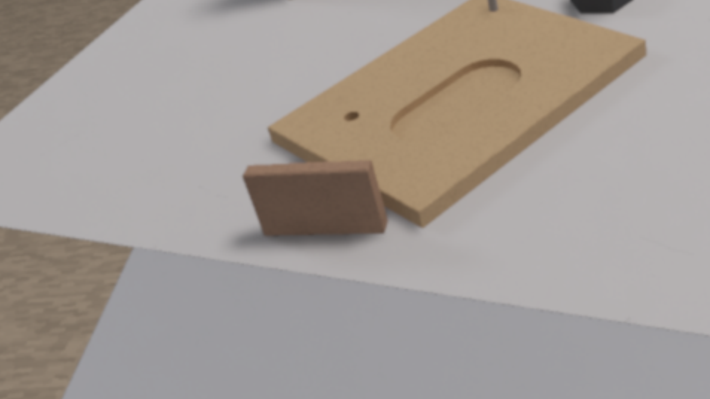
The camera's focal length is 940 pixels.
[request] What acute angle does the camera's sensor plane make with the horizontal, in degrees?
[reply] 53
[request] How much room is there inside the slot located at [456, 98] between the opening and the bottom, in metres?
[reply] 0.005
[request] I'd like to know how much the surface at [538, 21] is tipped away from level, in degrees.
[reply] 0
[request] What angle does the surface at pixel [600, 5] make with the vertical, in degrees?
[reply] 0
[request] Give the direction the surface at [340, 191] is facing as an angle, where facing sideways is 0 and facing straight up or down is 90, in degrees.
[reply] 0
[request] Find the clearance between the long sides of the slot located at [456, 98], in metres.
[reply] 0.036
